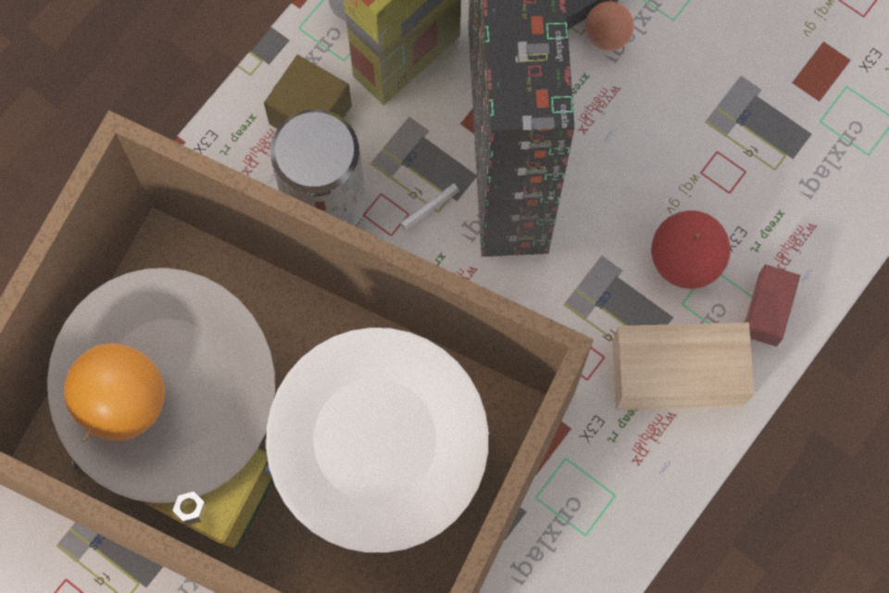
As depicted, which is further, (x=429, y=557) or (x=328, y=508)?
(x=429, y=557)

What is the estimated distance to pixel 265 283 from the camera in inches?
55.24

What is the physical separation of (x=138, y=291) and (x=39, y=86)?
101.1 centimetres

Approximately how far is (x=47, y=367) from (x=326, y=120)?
0.934 ft

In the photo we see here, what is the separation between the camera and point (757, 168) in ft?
4.702

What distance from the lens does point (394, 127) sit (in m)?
1.442

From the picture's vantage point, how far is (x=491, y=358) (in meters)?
1.352

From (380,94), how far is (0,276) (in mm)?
873

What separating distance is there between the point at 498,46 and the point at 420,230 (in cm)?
28.9

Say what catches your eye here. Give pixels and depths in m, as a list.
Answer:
- nut [184,502]: 1.250 m
- block [771,304]: 1.372 m

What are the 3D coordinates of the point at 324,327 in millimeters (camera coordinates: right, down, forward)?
(-94, 24, 1394)

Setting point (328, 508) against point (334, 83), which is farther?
point (334, 83)

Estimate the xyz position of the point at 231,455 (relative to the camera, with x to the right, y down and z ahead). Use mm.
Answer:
(-151, 113, 1259)

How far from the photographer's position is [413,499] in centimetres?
123.9

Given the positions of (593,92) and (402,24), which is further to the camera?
(593,92)

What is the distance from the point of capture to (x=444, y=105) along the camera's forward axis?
1.447 metres

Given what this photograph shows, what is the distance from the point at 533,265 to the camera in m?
1.411

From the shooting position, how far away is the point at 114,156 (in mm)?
1278
